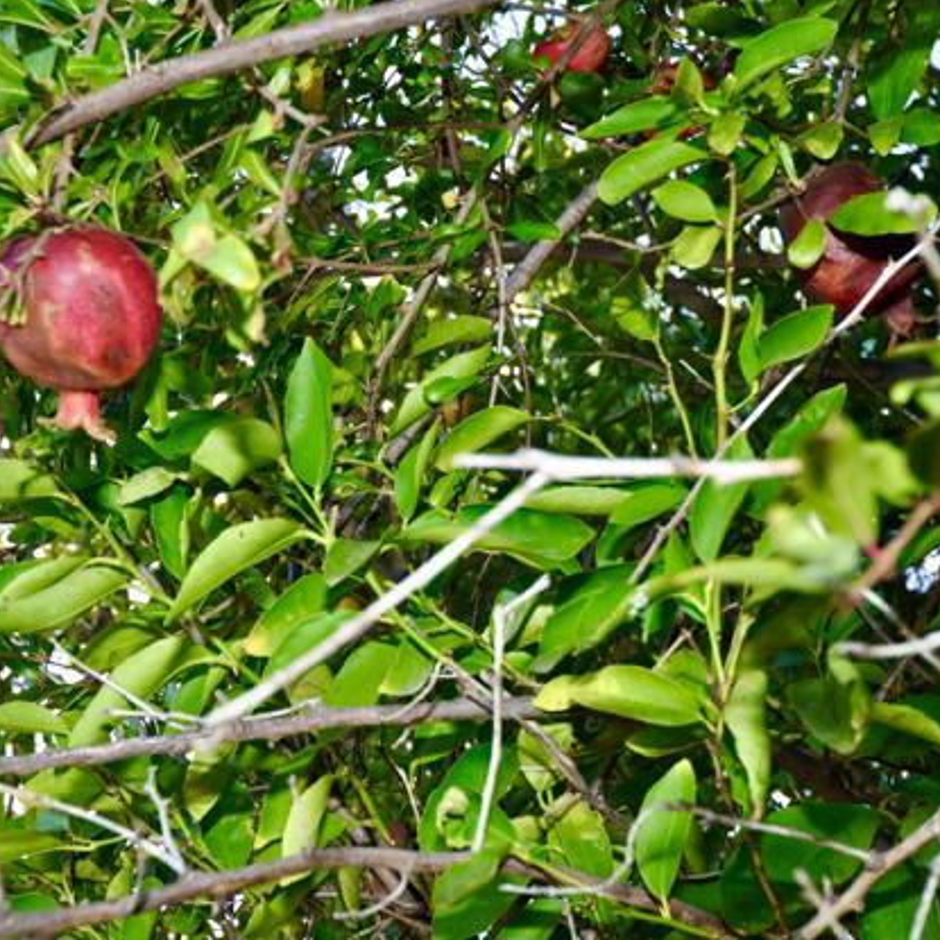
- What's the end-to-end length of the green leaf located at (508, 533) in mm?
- approximately 84 mm
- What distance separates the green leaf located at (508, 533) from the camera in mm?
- approximately 1172 mm
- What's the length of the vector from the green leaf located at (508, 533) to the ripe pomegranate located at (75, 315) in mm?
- approximately 232 mm
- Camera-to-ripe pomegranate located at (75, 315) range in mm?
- approximately 1092 mm
